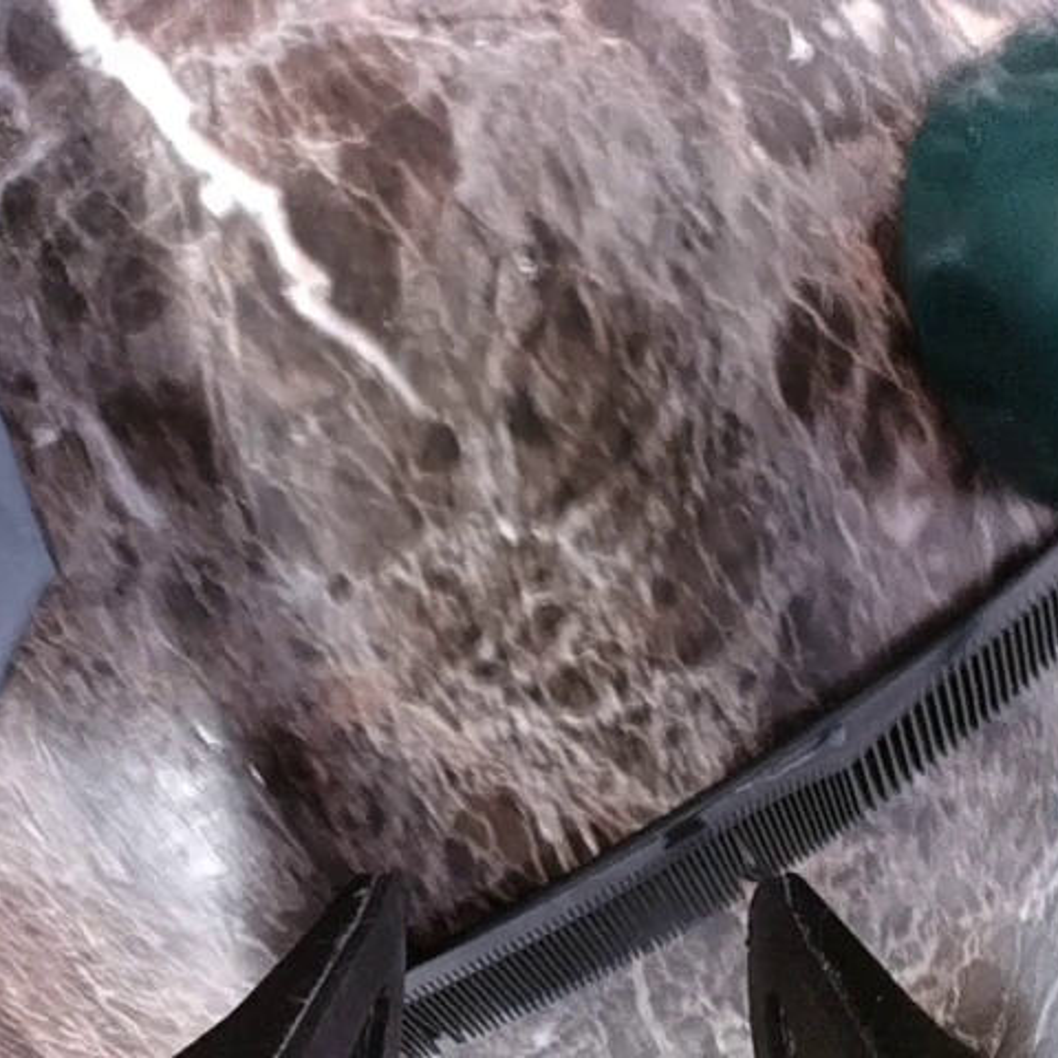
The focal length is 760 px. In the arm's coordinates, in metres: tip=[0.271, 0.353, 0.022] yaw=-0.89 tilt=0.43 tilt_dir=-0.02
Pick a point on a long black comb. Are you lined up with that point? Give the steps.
Long black comb: pixel (774, 814)
Going straight down, the gripper lands at: (564, 890)
Offset right in the picture ≈ 0.033 m
Offset up in the picture ≈ 0.006 m
Picture right, in the arm's axes = (cos(yaw), sin(yaw)) = (cos(-0.89), sin(-0.89)) = (0.629, -0.777)
Picture up, in the arm's axes = (-sin(yaw), cos(yaw)) = (0.777, 0.629)
Move = offset right × picture right + offset up × picture up = 0.033 × (0.629, -0.777) + 0.006 × (0.777, 0.629) = (0.025, -0.022) m
Target = tip + move = (0.271, 0.353) + (0.025, -0.022) = (0.296, 0.331) m
Length of the move = √(0.025² + (-0.022)²) = 0.033 m
Lined up (within 0.02 m)? 0.033 ≥ 0.02, so no
